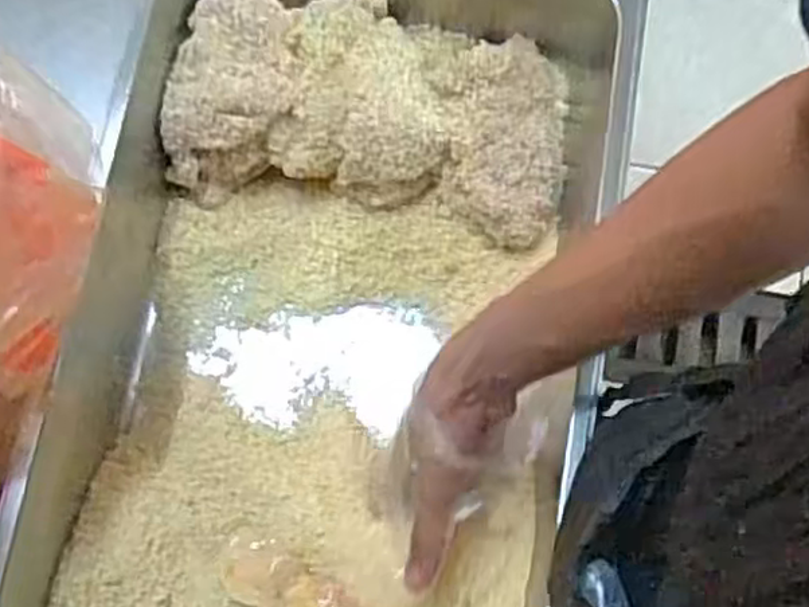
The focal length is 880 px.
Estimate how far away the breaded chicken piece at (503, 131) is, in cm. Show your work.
Edges: (526, 38), (490, 243)
Physical span ≈ 14.5 cm
Span in the image = √((526 - 490)² + (243 - 38)²) = 208 px
Depth = focal length · physical span / span in the image = 880 · 14.5 / 208 = 61.3 cm
